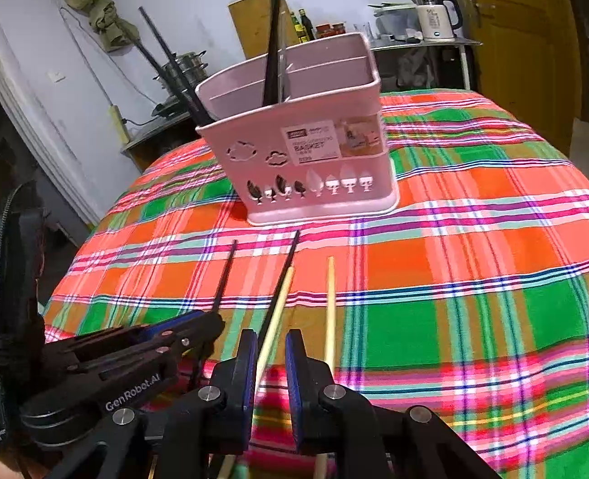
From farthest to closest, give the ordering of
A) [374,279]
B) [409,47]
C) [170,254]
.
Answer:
[409,47], [170,254], [374,279]

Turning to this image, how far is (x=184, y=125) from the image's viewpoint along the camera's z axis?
1333mm

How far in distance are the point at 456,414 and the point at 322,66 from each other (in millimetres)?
245

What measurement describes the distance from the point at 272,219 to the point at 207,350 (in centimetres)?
13.2

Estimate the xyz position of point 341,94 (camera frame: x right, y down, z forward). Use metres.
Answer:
(0.032, -0.095, 0.163)

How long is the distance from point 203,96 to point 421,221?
211 mm

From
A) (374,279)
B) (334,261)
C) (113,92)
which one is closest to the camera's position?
(374,279)

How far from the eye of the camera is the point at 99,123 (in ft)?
3.517

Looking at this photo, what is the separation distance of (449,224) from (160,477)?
8.71 inches

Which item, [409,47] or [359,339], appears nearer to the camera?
[359,339]

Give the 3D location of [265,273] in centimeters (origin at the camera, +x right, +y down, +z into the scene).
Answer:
(-2.2, 2.6, 21.6)

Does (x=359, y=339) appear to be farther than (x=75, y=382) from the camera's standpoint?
Yes

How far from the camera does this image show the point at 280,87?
6.82 inches

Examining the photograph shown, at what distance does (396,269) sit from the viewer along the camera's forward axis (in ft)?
0.592

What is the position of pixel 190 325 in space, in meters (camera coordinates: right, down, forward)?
(-0.067, 0.055, 0.164)

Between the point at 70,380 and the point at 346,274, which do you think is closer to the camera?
the point at 70,380

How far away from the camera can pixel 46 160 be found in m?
0.909

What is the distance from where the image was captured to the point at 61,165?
93.2 centimetres

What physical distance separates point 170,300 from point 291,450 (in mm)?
167

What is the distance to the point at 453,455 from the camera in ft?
0.147

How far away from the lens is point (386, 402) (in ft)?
0.400

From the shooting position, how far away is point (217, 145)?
8.33 inches

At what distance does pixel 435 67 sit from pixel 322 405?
172.2 cm
